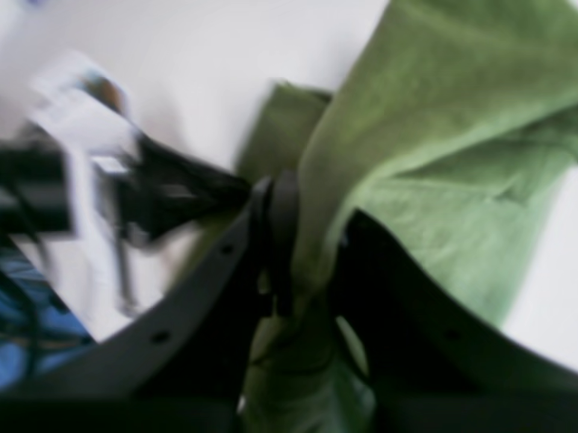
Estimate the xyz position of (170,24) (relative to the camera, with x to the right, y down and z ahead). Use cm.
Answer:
(-16.6, -27.0, 47.3)

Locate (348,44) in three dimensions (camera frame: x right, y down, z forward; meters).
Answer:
(0.059, -0.168, 0.319)

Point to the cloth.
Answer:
(464, 119)

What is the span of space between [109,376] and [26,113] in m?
0.713

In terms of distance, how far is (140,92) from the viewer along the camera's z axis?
454mm

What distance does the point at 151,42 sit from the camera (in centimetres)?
48.0

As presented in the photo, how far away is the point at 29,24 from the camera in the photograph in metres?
0.693

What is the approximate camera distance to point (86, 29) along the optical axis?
22.81 inches

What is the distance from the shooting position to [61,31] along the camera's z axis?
620mm

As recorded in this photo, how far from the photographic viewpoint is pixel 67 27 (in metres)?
0.614

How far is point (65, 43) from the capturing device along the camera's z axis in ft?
1.965

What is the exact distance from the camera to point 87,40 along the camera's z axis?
0.566 m
